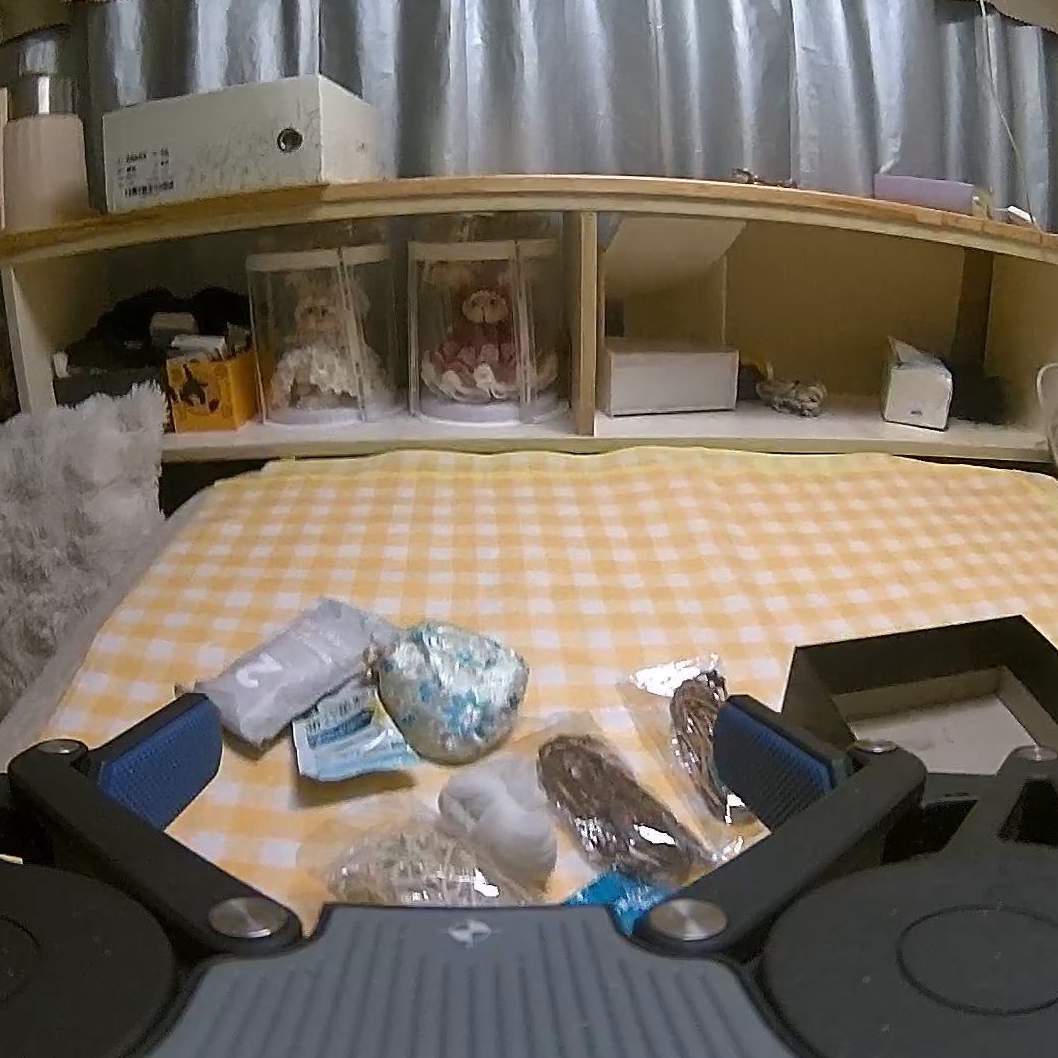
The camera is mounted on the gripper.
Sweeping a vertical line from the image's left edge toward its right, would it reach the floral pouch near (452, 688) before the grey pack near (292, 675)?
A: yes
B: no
B
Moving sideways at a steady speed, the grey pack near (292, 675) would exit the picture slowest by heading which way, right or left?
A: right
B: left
A
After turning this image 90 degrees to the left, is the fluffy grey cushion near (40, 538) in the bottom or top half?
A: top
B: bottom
B
